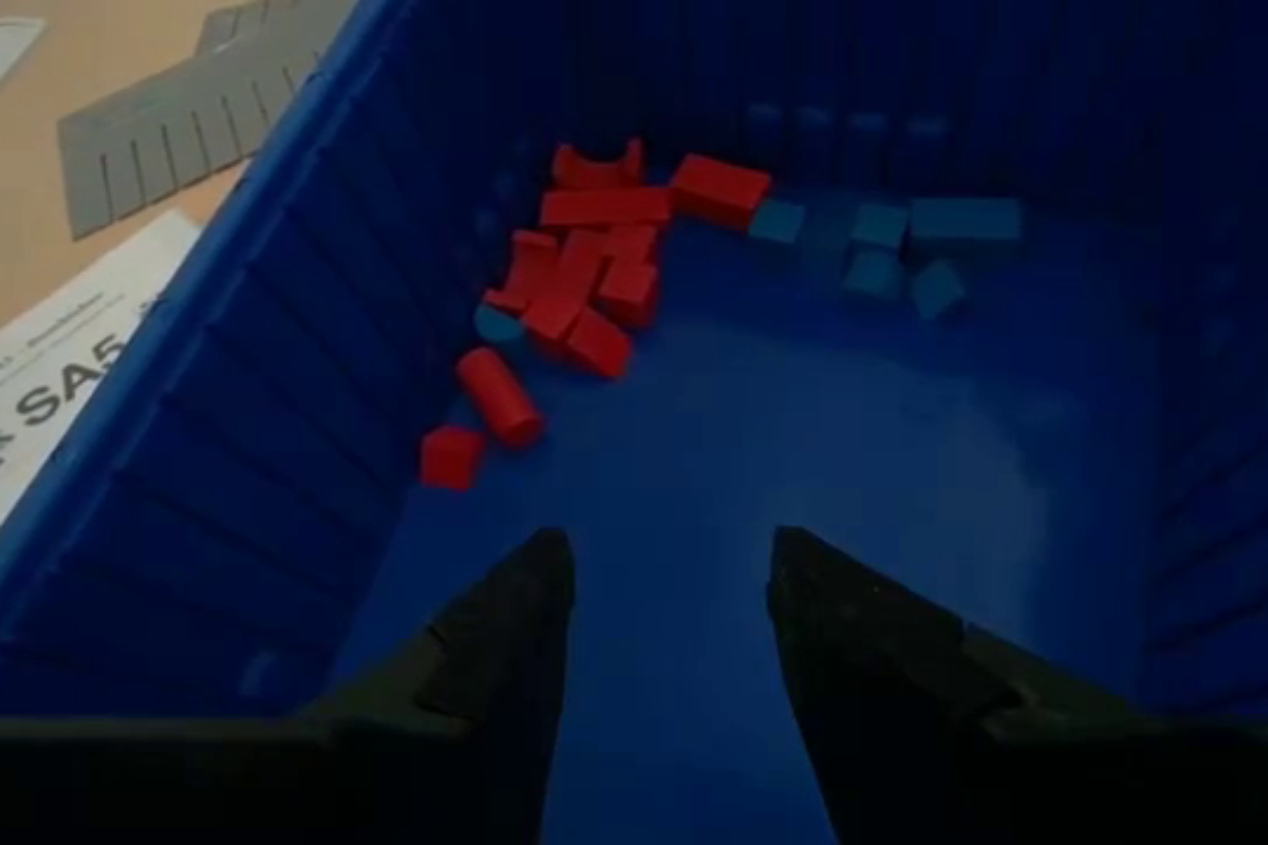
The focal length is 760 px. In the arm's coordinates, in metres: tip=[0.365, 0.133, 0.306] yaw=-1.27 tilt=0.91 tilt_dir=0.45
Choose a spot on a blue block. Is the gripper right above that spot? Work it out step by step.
Blue block: at (872, 280)
Spot straight below the gripper: (747, 792)
Error right in the picture ≈ 0.102 m
Error up in the picture ≈ 0.274 m
Picture right, in the arm's axes = (cos(yaw), sin(yaw)) = (cos(-1.27), sin(-1.27)) = (0.296, -0.955)
Picture up, in the arm's axes = (-sin(yaw), cos(yaw)) = (0.955, 0.296)
Move = error right × picture right + error up × picture up = 0.102 × (0.296, -0.955) + 0.274 × (0.955, 0.296) = (0.292, -0.016) m
New position = tip + move = (0.365, 0.133) + (0.292, -0.016) = (0.657, 0.117) m
Distance to move = √(0.292² + (-0.016)²) = 0.292 m
Lined up (within 0.02 m)? 0.292 ≥ 0.02, so no
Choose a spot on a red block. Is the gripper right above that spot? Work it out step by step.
Red block: at (722, 188)
Spot straight below the gripper: (747, 792)
Error right in the picture ≈ 0.020 m (measured parallel to the ground, though from here the point appears left of the landing spot)
Error up in the picture ≈ 0.347 m
Picture right, in the arm's axes = (cos(yaw), sin(yaw)) = (cos(-1.27), sin(-1.27)) = (0.296, -0.955)
Picture up, in the arm's axes = (-sin(yaw), cos(yaw)) = (0.955, 0.296)
Move = error right × picture right + error up × picture up = 0.020 × (0.296, -0.955) + 0.347 × (0.955, 0.296) = (0.337, 0.084) m
New position = tip + move = (0.365, 0.133) + (0.337, 0.084) = (0.702, 0.217) m
Distance to move = √(0.337² + 0.084²) = 0.347 m
Lined up (within 0.02 m)? 0.347 ≥ 0.02, so no
